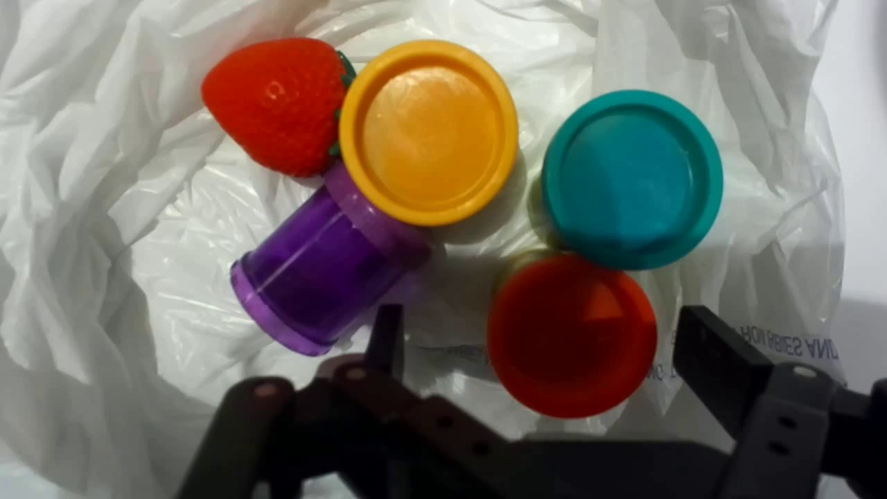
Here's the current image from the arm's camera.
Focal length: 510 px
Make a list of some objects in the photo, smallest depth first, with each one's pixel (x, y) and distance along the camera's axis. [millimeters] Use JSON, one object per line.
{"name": "orange lidded container", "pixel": [428, 129], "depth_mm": 149}
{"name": "teal lidded container", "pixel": [632, 179], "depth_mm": 152}
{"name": "red toy strawberry", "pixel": [281, 100], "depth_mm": 158}
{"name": "purple plastic container", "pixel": [337, 254], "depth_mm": 166}
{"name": "white plastic bag", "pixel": [126, 211], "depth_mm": 196}

